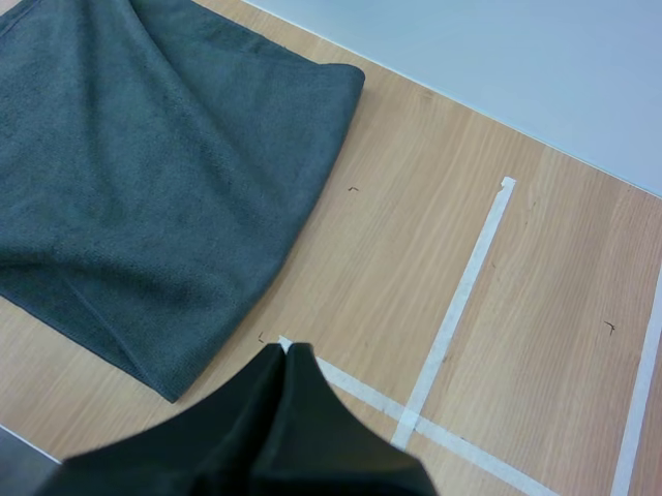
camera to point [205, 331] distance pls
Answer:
In camera coordinates, point [205, 331] has a depth of 30.9 centimeters.
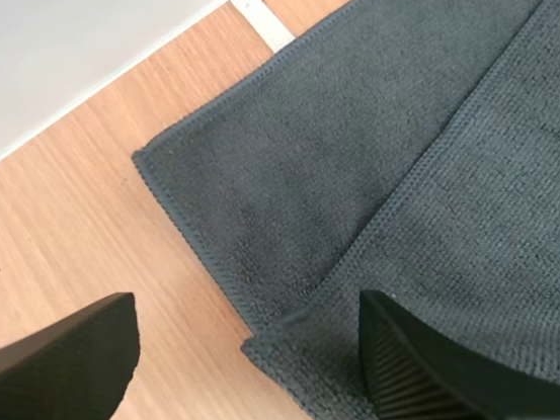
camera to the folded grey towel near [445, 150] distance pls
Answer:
In camera coordinates, the folded grey towel near [445, 150] has a depth of 15.4 centimeters.
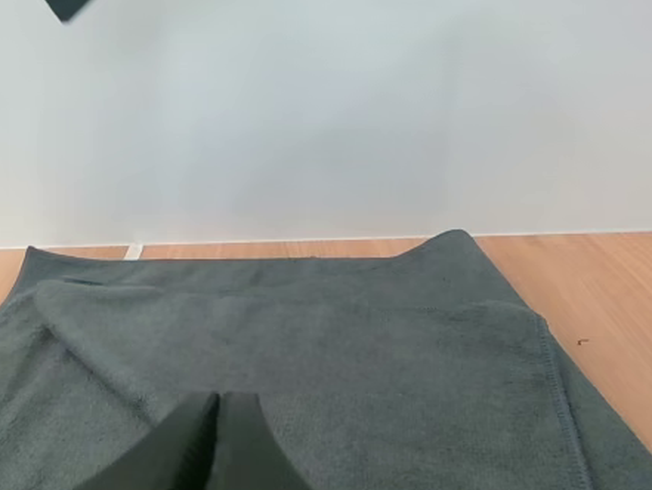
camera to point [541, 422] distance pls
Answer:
In camera coordinates, point [541, 422] has a depth of 30.3 centimeters.
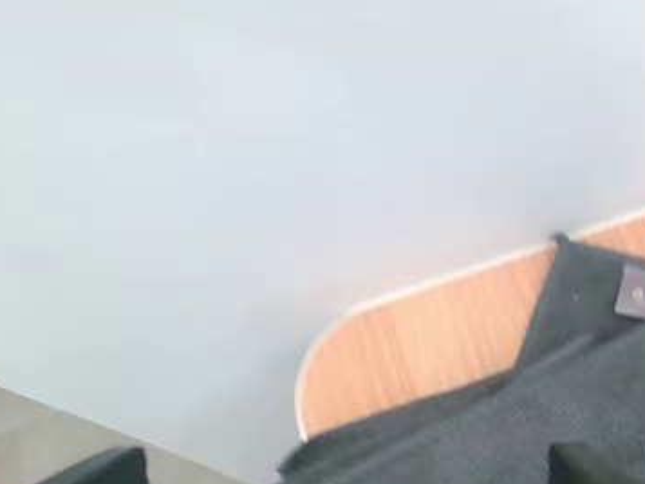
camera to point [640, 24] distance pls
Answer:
In camera coordinates, point [640, 24] has a depth of 21.5 centimeters.
